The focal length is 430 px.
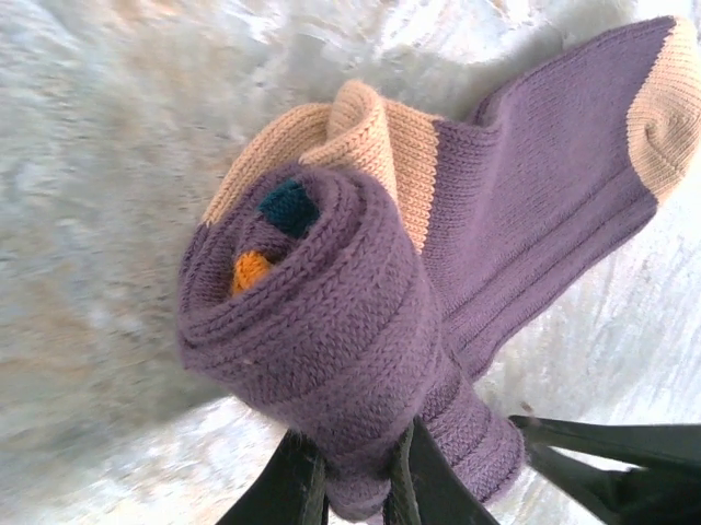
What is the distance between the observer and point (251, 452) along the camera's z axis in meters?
0.11

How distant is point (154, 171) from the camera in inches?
3.10

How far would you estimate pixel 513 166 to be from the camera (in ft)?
0.43

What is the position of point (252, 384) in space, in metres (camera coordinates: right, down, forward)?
(-0.016, 0.019, 0.070)

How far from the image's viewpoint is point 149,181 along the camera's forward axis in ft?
0.26

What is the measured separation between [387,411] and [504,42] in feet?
0.36

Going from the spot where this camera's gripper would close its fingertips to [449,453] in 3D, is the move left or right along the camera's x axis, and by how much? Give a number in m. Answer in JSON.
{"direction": "right", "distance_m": 0.022}

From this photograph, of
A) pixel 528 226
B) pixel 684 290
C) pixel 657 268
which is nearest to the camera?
pixel 528 226

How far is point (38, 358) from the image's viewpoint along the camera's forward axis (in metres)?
0.07

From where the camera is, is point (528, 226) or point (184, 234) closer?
point (184, 234)

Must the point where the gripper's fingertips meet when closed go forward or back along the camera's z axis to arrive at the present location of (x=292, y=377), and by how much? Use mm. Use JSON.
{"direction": "back", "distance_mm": 27}

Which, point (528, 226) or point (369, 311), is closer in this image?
point (369, 311)

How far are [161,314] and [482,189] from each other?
0.281 ft

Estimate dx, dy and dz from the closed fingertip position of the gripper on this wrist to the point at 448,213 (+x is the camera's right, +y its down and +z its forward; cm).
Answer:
(2.4, -4.6, 1.6)

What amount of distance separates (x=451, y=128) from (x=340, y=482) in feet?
0.26

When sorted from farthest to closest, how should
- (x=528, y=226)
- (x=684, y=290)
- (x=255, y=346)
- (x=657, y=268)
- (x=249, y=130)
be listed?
(x=684, y=290) > (x=657, y=268) > (x=528, y=226) > (x=249, y=130) > (x=255, y=346)

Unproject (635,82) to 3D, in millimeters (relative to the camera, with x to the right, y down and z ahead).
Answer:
(106, -68, 158)

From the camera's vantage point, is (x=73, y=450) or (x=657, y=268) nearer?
(x=73, y=450)

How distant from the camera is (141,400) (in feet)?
0.29

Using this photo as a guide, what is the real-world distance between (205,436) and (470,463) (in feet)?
0.21

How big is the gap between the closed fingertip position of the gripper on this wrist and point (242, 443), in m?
0.03

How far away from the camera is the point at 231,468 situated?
0.346 feet

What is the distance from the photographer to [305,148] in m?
0.09

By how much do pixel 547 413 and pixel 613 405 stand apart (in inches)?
3.27

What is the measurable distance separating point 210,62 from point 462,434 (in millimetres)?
98

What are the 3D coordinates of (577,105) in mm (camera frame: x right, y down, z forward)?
(75, -52, 140)

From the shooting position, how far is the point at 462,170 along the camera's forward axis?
0.351 ft
